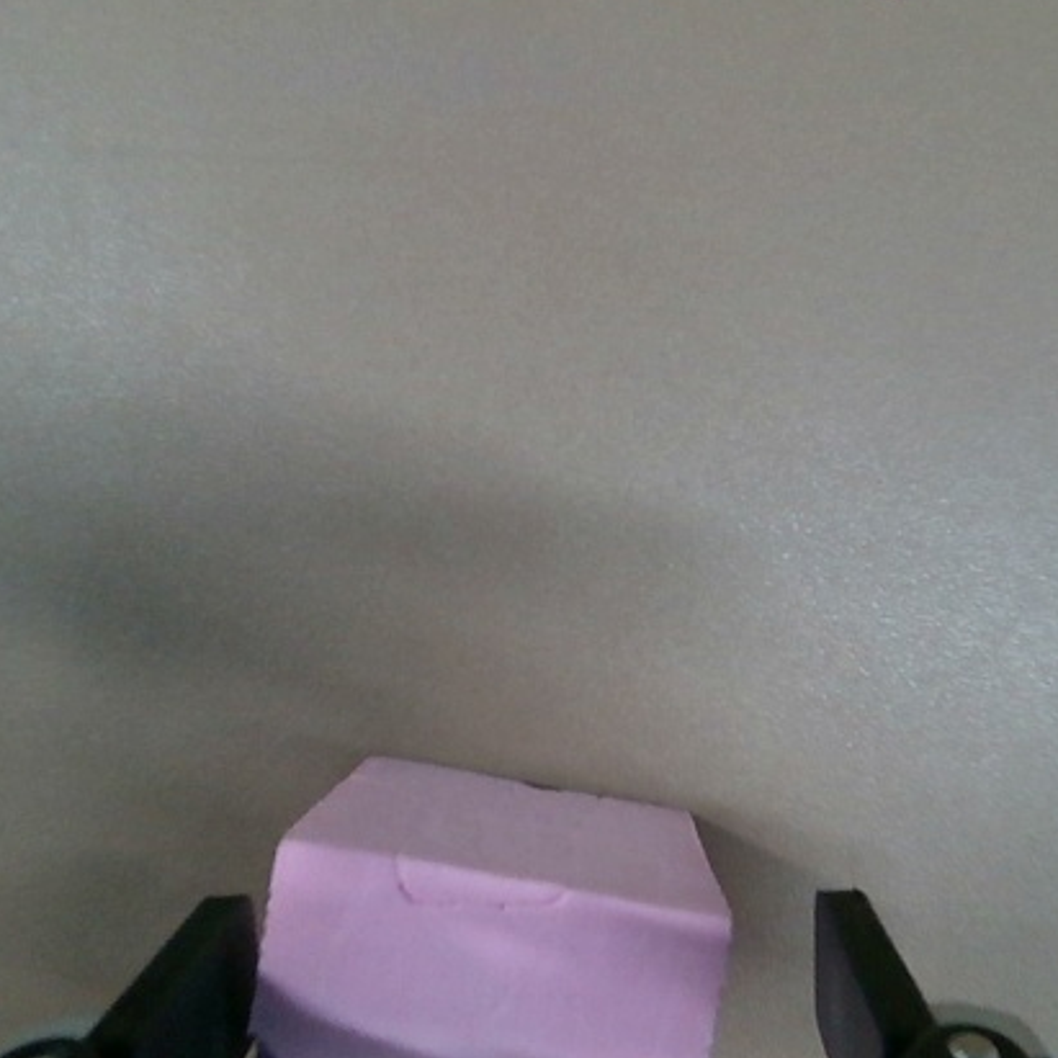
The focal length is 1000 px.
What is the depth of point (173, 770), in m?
0.187
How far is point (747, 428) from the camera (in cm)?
18.9
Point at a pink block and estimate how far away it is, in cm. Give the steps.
Location: (498, 953)
Edges: (261, 952), (715, 1017)
Size in pixels = √((715 - 261)² + (1017 - 952)²) = 459 px
Actual size ≈ 6.0 cm
Distance = focal length × actual size / size in pixels = 1000 × 6.0 / 459 = 13.1 cm
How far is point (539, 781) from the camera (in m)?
0.187
